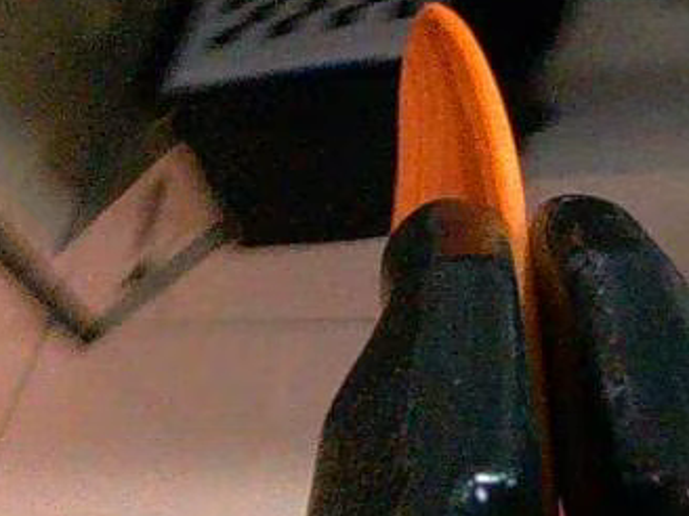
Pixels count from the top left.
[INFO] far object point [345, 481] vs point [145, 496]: point [145, 496]
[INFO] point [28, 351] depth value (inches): 41.0
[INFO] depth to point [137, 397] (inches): 37.7
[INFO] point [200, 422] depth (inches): 36.1
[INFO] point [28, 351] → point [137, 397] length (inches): 6.6
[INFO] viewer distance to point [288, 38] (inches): 33.6
